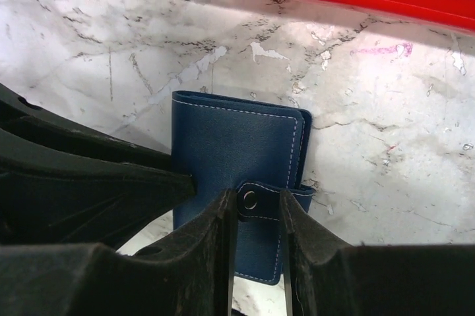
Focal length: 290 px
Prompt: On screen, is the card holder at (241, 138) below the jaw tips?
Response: no

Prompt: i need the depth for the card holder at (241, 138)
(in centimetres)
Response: 14.5

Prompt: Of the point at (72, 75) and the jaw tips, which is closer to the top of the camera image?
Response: the point at (72, 75)

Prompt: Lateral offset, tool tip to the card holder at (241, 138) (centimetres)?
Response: left: 0.9

